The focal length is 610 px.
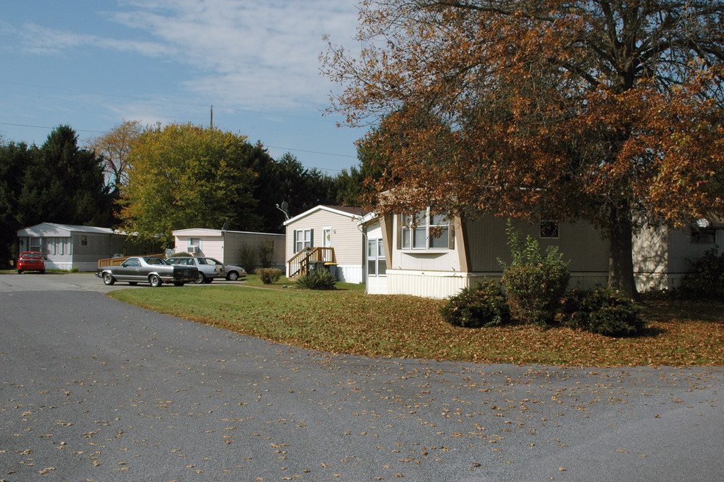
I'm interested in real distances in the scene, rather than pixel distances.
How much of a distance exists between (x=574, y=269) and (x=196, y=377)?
14.9 metres

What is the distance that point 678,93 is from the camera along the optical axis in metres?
11.0

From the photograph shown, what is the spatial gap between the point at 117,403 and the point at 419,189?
8.55 meters

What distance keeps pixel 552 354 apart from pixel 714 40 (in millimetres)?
8103

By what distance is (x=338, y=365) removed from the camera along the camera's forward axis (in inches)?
380

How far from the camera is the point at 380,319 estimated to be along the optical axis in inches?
566

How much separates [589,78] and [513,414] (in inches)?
367

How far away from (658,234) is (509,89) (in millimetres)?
11238

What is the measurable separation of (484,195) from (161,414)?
852cm

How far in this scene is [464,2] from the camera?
13794 millimetres

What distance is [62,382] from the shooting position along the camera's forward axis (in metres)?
8.07

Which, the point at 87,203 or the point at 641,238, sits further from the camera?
the point at 87,203

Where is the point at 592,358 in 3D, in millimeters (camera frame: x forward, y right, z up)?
(10407, 3981, -2025)

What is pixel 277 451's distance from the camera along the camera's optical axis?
17.5 ft

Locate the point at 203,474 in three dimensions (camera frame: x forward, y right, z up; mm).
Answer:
(4764, -1248, -1832)

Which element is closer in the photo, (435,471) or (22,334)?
(435,471)

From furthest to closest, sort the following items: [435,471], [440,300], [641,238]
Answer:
[641,238] > [440,300] > [435,471]

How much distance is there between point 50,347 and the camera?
10.8 metres

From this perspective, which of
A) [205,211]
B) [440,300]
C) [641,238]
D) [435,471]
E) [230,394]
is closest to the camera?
[435,471]

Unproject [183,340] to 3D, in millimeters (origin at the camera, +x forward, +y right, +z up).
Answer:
(11938, -3504, -1952)

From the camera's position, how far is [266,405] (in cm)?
700

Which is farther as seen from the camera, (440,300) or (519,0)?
(440,300)

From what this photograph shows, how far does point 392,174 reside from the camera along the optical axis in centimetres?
1451
